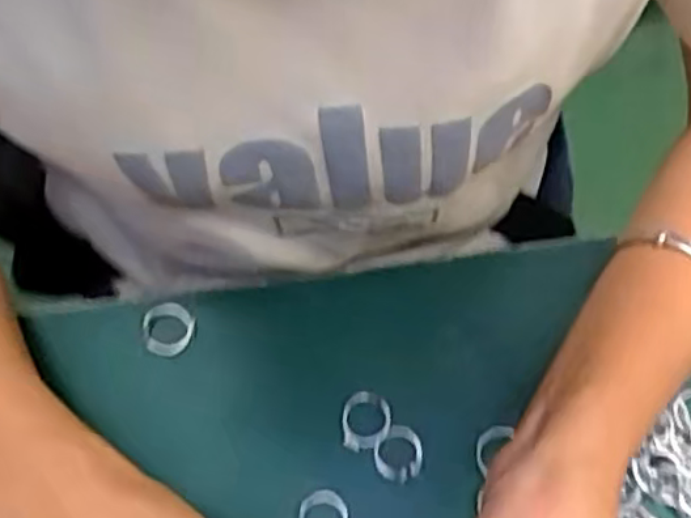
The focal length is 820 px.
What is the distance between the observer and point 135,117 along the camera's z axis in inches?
10.69

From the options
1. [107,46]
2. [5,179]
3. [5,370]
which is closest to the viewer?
[107,46]

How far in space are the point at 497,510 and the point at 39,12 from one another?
212 millimetres

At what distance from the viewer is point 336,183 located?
0.999 ft

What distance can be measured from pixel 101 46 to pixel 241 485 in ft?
0.69

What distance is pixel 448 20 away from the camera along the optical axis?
0.26 metres

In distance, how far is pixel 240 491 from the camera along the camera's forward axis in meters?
0.38

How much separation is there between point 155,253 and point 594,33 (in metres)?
0.26

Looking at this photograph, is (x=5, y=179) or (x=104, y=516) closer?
(x=104, y=516)

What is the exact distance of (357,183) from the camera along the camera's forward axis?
0.30 meters

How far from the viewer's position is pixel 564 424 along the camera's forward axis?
0.28 m

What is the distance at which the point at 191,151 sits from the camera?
28.6 cm

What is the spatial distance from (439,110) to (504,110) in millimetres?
26

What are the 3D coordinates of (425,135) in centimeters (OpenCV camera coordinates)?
(2.8, -4.3, 28.7)

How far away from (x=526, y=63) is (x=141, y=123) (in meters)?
0.13

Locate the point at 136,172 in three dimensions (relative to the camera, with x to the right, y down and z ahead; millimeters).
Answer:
(-74, -31, 297)

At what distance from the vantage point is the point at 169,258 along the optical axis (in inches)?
17.19

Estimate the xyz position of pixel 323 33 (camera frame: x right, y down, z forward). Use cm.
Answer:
(-0.7, -7.0, 25.9)

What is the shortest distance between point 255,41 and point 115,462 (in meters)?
0.16

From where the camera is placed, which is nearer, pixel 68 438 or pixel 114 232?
pixel 68 438

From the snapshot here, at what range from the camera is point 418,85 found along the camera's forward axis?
272mm

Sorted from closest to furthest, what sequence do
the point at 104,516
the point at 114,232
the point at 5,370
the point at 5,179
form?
the point at 104,516 < the point at 5,370 < the point at 114,232 < the point at 5,179

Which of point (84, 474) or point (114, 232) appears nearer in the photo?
point (84, 474)
